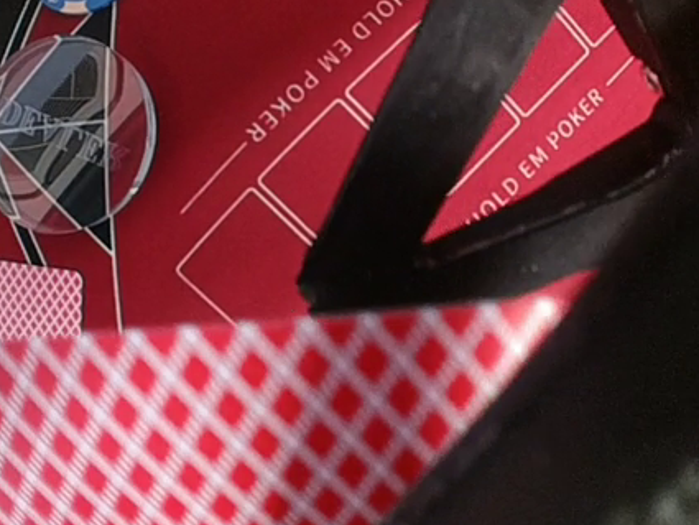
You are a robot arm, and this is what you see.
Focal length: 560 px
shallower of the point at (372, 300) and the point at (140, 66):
point at (372, 300)
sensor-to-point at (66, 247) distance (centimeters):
16.2
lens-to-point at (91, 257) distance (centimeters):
16.3
